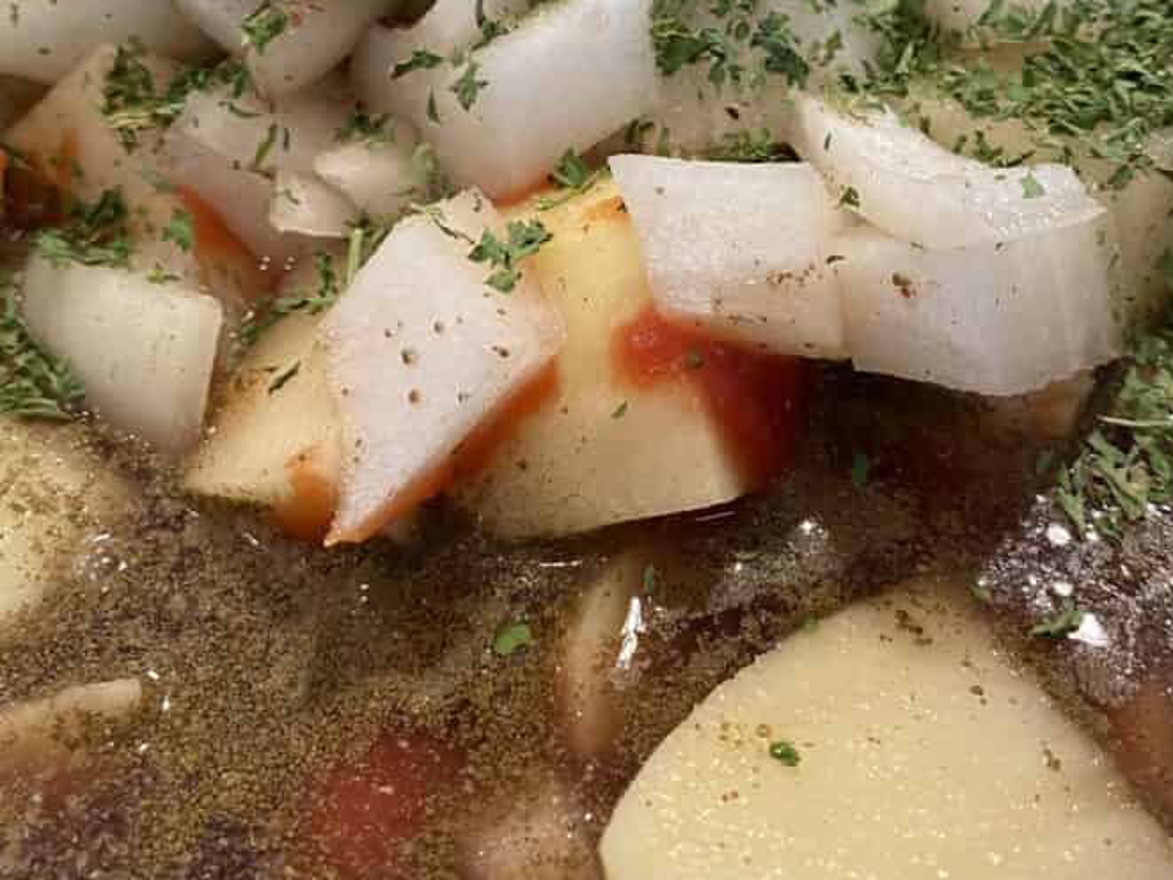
- estimated depth of the diced potato at x=877, y=870: 16.8 centimeters
- camera depth of the white onion piece at x=425, y=361: 18.6 centimeters
- spatial distance the white onion piece at x=425, y=361 to the diced potato at x=877, y=870: 4.5 centimeters
- measured distance the point at x=423, y=856 to the point at x=1140, y=132: 6.9 centimeters
- the point at x=1140, y=132 observed depth: 19.5 centimeters
- 3D distance between the point at x=38, y=13 and the point at x=412, y=148: 3.1 centimeters
- the point at x=423, y=856 depth estimate: 18.0 centimeters
